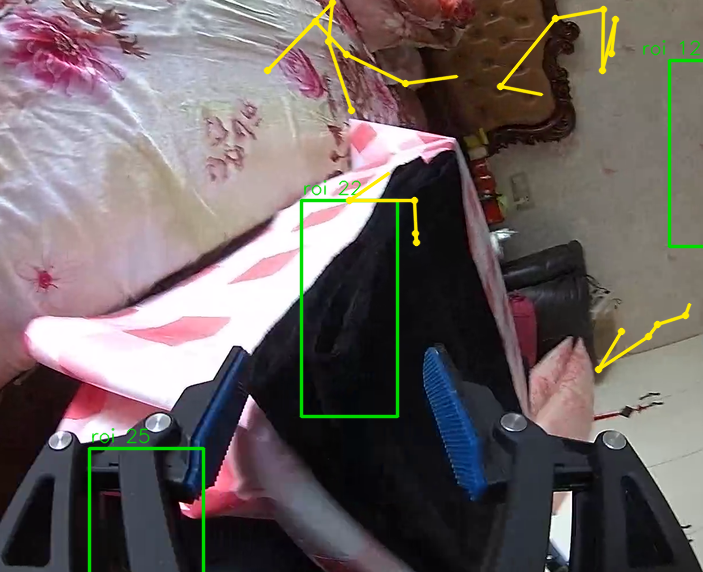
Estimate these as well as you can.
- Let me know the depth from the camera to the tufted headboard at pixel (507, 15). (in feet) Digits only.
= 3.7
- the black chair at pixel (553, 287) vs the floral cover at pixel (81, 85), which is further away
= black chair
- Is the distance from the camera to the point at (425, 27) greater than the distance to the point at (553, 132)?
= no
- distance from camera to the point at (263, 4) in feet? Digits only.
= 1.7
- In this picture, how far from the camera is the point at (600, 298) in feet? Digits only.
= 4.7
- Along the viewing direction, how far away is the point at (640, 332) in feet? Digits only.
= 5.1
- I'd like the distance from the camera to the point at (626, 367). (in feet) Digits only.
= 5.1
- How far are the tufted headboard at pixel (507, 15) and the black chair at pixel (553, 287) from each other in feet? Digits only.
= 4.0
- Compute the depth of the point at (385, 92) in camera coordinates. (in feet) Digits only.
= 3.3
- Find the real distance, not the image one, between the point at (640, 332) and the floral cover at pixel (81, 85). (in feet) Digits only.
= 7.8
